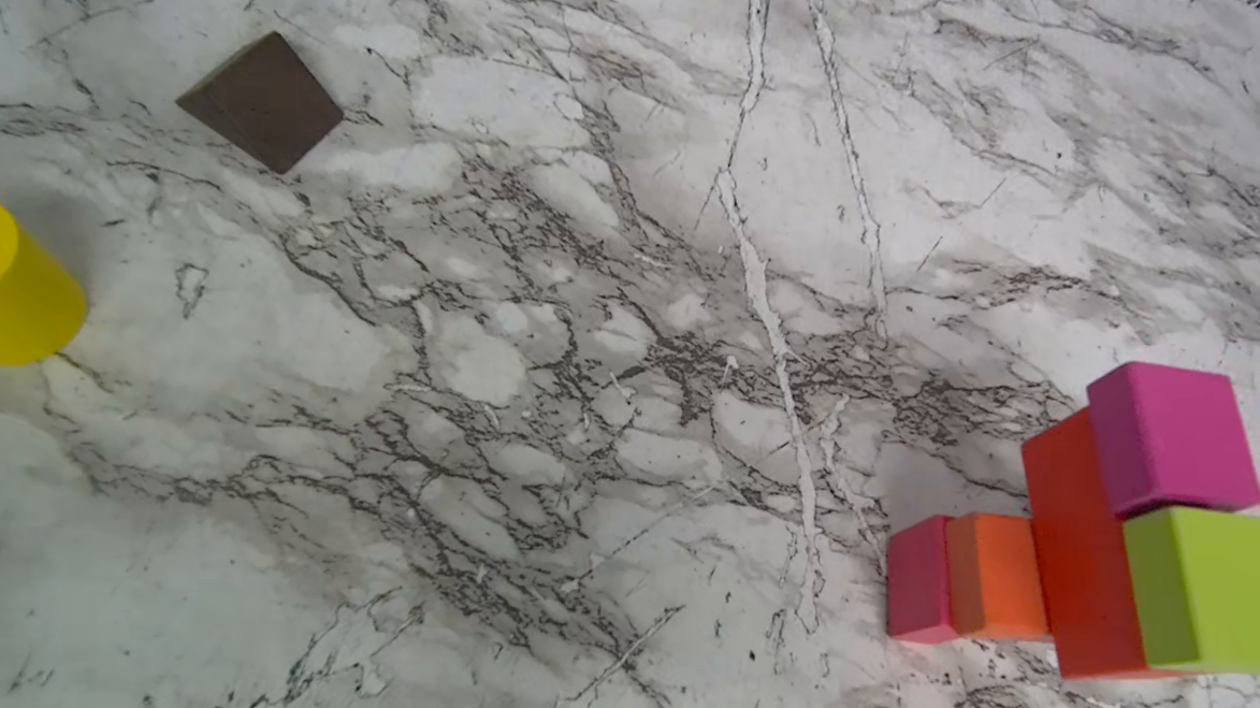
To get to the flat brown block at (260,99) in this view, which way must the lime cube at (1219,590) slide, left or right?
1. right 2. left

2.

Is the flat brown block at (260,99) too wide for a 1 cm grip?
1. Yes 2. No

1.

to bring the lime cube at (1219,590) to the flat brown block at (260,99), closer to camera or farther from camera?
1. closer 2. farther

2.

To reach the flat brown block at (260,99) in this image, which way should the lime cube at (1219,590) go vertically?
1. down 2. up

2.

